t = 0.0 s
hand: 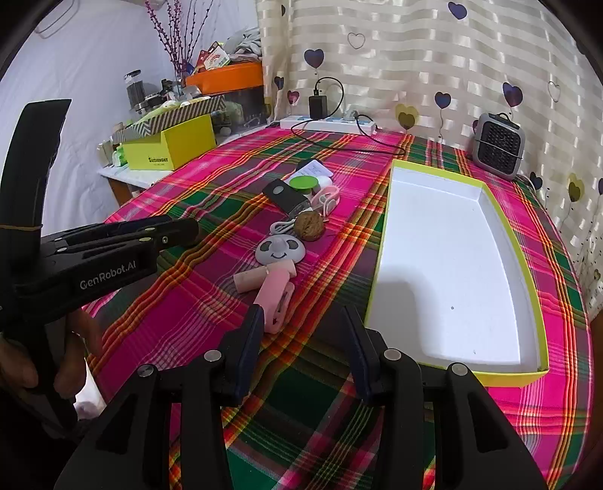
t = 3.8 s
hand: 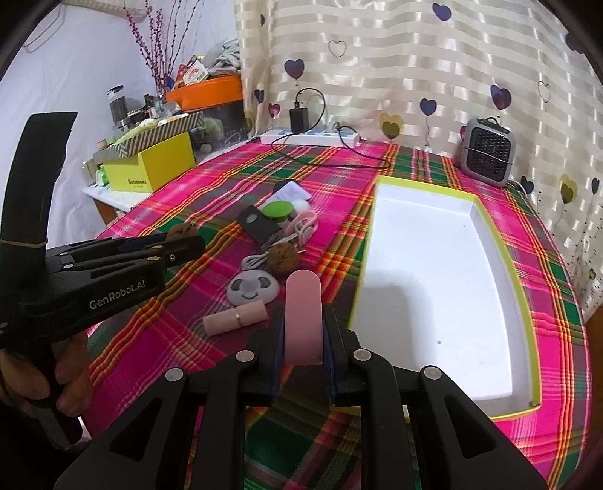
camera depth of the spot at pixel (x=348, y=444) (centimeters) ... 10.2
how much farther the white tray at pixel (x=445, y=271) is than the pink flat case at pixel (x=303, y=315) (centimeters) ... 9.0
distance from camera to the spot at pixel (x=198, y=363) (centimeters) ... 14.9
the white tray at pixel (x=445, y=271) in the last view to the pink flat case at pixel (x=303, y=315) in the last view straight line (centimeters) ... 16.7
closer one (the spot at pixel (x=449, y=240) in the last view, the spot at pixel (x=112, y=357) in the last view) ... spot at pixel (x=112, y=357) in the last view
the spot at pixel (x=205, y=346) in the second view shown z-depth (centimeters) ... 16.0
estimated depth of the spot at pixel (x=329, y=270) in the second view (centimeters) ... 21.3
